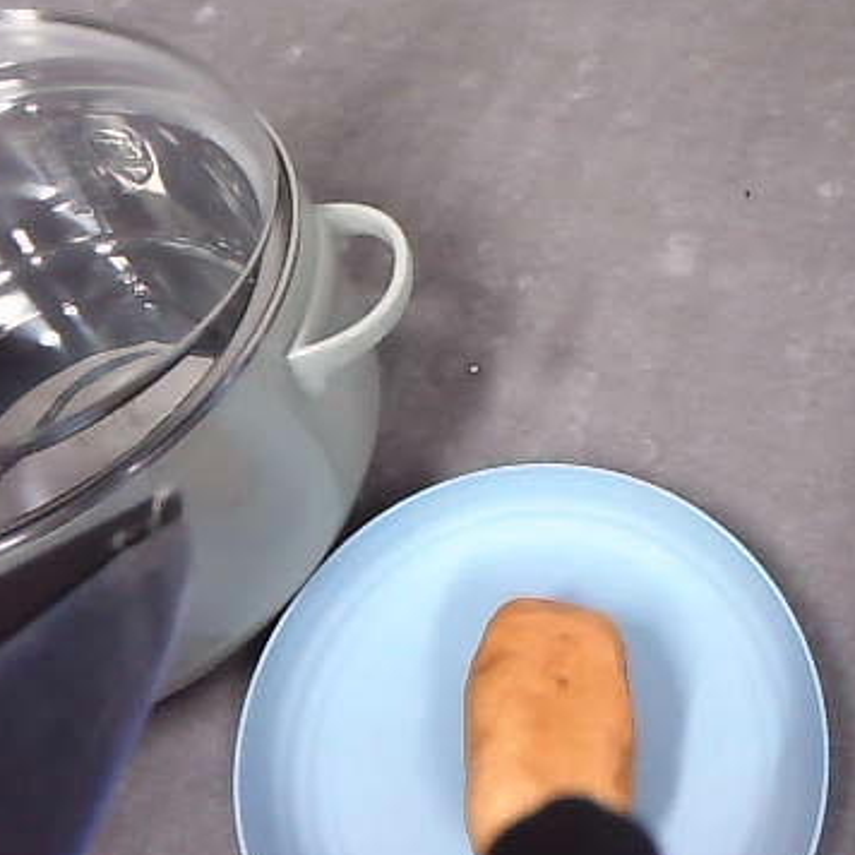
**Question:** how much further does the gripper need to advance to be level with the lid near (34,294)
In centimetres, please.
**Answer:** 32.5 centimetres.

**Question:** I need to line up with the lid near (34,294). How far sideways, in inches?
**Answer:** Left by 8.8 inches.

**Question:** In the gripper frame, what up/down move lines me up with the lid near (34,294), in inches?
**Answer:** Down by 3.6 inches.

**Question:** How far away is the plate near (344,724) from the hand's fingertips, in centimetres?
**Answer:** 29.7 centimetres.

